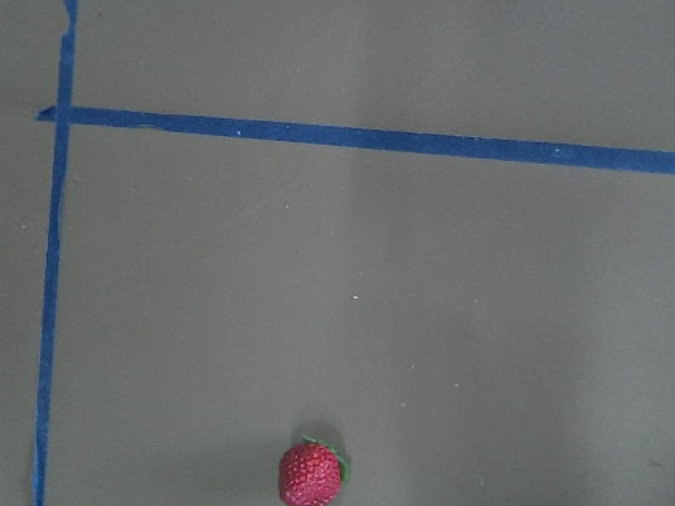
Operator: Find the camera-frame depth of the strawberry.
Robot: 11.0 inches
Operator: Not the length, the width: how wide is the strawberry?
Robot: 1.3 inches
